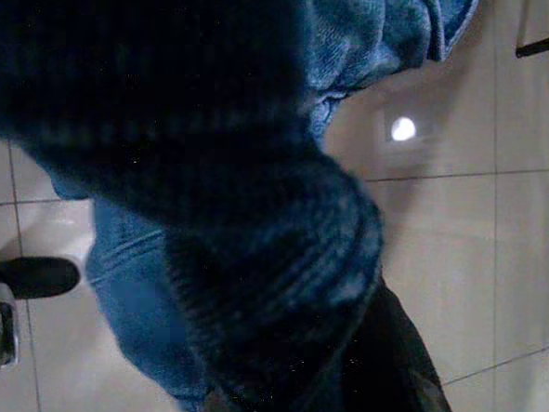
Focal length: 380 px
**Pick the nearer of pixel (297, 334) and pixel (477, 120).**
Pixel (297, 334), I think.

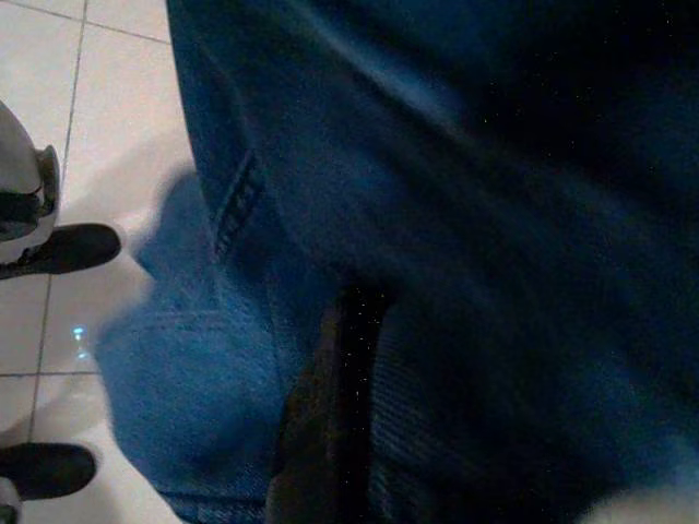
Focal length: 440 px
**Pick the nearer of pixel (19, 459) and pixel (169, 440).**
Pixel (169, 440), I think.

